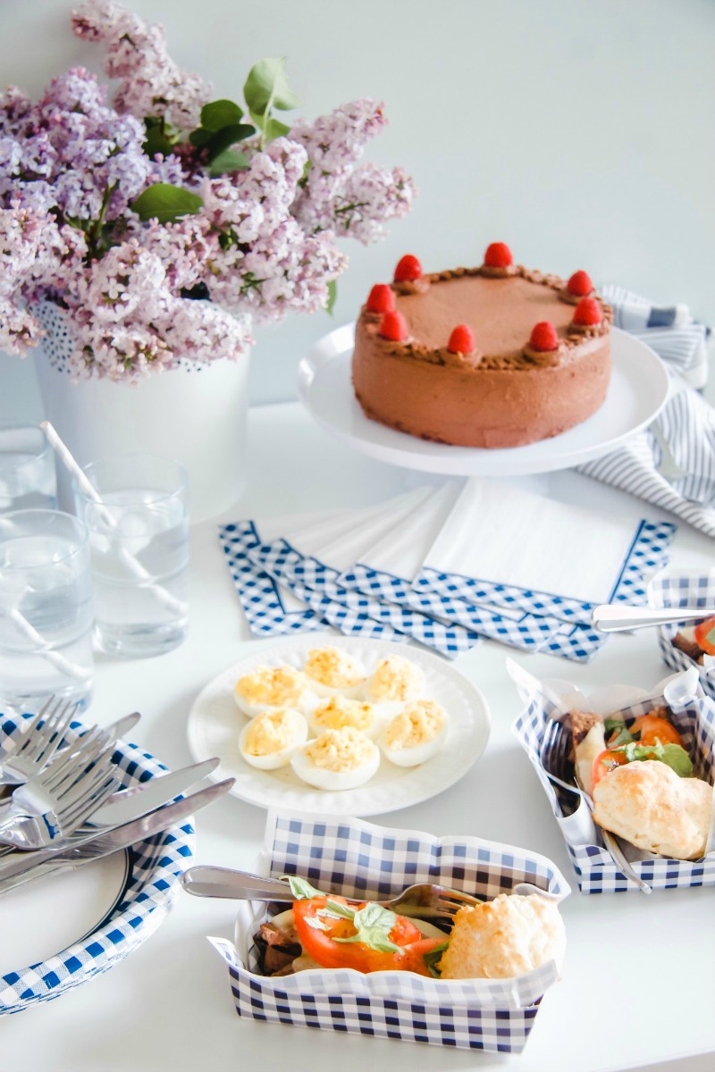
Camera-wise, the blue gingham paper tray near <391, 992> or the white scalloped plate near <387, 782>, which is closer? the blue gingham paper tray
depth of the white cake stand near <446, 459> around 1.25 metres
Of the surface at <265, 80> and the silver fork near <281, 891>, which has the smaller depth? the silver fork near <281, 891>
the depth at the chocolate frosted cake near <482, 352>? around 1.27 metres
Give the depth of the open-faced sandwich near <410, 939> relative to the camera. around 0.89 metres
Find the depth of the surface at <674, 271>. around 1.63 metres
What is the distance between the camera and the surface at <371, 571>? around 1.26 metres
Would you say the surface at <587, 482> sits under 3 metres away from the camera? yes
